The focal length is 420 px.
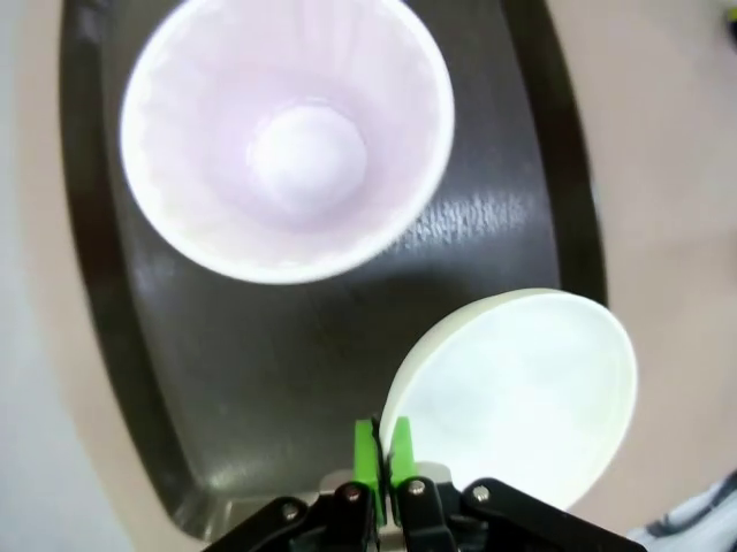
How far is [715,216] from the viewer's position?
0.772 ft

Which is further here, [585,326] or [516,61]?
[516,61]

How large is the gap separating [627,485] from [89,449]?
40.6cm

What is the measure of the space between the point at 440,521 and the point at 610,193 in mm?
226

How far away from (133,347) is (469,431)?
188 mm

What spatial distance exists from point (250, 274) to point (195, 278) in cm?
12.4

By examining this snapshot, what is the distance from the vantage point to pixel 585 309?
0.131m

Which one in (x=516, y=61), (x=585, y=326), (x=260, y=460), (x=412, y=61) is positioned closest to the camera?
(x=412, y=61)

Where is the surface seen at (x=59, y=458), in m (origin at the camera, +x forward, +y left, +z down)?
(0.228, 0.228, 0.130)

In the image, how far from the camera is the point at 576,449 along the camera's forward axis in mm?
150

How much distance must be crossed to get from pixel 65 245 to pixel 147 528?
207 mm

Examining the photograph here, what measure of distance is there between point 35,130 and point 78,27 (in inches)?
2.80

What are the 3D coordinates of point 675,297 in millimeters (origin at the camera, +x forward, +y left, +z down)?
(241, -219, 11)

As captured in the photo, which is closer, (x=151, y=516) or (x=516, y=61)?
(x=516, y=61)

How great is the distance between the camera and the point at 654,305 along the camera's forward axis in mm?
241

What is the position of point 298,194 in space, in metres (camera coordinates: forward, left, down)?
(0.212, 0.036, -0.045)

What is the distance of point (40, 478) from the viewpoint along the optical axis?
0.232 metres

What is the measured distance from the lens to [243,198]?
0.593ft

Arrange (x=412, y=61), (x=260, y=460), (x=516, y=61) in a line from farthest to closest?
(x=260, y=460)
(x=516, y=61)
(x=412, y=61)

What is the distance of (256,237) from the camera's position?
0.452 feet

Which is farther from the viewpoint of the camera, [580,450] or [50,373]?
[50,373]

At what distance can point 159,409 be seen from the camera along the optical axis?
0.224m

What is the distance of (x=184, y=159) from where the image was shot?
0.430 ft
